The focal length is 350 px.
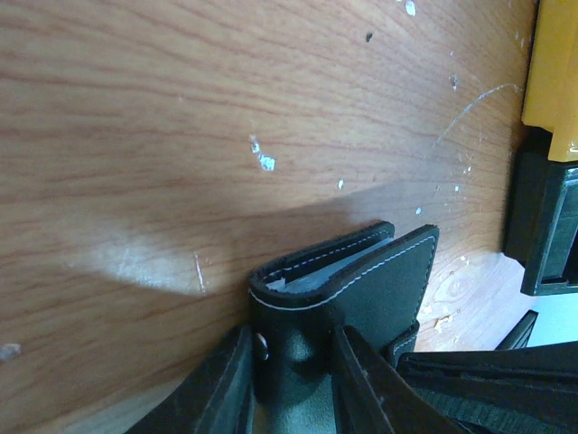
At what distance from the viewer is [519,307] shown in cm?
47.4

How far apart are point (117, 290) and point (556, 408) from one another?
0.109 m

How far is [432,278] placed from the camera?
0.193 m

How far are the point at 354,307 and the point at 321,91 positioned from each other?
0.057 metres

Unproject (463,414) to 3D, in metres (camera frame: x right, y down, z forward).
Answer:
(0.052, 0.058, 0.102)

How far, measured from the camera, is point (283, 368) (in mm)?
84

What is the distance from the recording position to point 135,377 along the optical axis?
0.076 meters

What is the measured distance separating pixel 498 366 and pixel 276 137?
3.73 inches

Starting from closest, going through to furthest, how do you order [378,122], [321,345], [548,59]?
[321,345], [378,122], [548,59]

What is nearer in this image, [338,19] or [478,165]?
[338,19]

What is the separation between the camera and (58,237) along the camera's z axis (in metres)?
0.058

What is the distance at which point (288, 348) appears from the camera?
0.269 feet

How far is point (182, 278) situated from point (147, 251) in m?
0.011

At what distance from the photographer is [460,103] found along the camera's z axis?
15.6 cm

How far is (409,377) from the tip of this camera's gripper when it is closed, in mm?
45

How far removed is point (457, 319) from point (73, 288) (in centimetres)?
25.9

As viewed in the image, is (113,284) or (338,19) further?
(338,19)

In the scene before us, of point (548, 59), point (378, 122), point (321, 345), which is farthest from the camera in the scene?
point (548, 59)

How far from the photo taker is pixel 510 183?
0.257 meters

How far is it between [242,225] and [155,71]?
0.038m

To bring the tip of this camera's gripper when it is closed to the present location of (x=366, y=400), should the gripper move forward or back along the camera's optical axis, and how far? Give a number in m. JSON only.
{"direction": "back", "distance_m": 0.036}

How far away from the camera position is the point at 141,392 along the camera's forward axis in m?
0.078

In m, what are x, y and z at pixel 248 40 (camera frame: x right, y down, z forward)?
(-0.008, -0.037, 0.073)

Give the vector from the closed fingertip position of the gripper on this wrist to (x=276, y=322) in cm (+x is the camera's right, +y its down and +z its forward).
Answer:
(-0.3, -1.1, -1.5)

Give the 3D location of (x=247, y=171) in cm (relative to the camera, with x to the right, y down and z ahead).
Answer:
(-0.9, -1.1, 8.2)

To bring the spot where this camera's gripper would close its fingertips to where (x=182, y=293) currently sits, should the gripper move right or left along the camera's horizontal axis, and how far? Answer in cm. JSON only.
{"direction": "left", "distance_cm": 2.4}

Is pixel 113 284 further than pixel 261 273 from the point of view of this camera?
No
